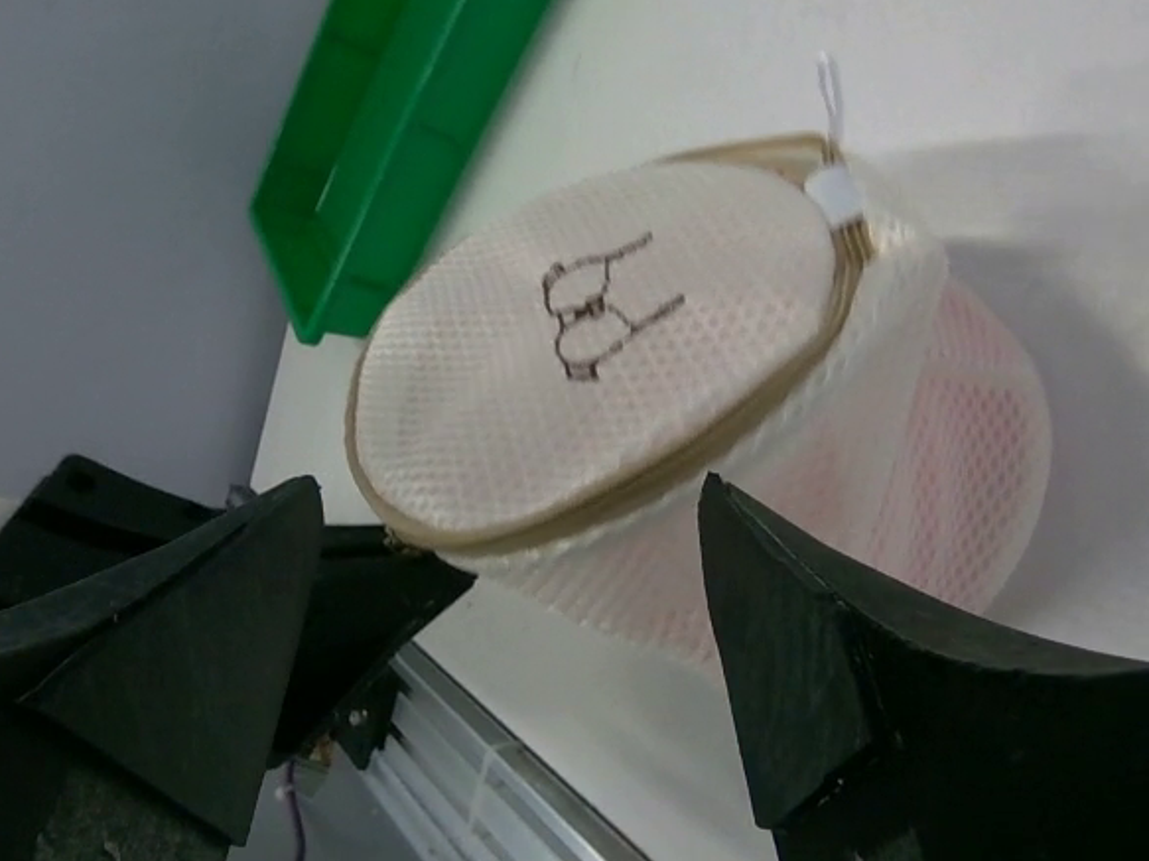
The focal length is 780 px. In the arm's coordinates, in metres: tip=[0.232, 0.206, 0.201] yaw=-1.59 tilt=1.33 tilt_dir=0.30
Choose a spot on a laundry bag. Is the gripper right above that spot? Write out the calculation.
Laundry bag: at (740, 312)
Going straight down, the gripper lands at: (959, 560)
Gap right in the image ≈ 0.010 m, ignoring height (the point only appears left of the landing spot because of the viewpoint)
Gap up in the image ≈ 0.053 m
Image right, in the arm's axes = (cos(yaw), sin(yaw)) = (cos(-1.59), sin(-1.59)) = (-0.019, -1.000)
Image up, in the arm's axes = (-sin(yaw), cos(yaw)) = (1.000, -0.019)
Move = gap right * image right + gap up * image up = 0.010 * (-0.019, -1.000) + 0.053 * (1.000, -0.019) = (0.053, -0.011) m
Target = tip + move = (0.232, 0.206) + (0.053, -0.011) = (0.285, 0.195) m
Distance to move = sqrt(0.053^2 + (-0.011)^2) = 0.054 m
Lined up (within 0.02 m)? 0.054 >= 0.02, so no
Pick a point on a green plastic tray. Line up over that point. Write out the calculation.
Green plastic tray: at (420, 85)
Going straight down, the gripper lands at: (959, 560)
Gap right in the image ≈ -0.256 m
Gap up in the image ≈ 0.316 m
Image right, in the arm's axes = (cos(yaw), sin(yaw)) = (cos(-1.59), sin(-1.59)) = (-0.019, -1.000)
Image up, in the arm's axes = (-sin(yaw), cos(yaw)) = (1.000, -0.019)
Move = gap right * image right + gap up * image up = -0.256 * (-0.019, -1.000) + 0.316 * (1.000, -0.019) = (0.321, 0.250) m
Target = tip + move = (0.232, 0.206) + (0.321, 0.250) = (0.553, 0.456) m
Distance to move = sqrt(0.321^2 + 0.250^2) = 0.407 m
Lined up already (within 0.02 m)? 0.407 >= 0.02, so no
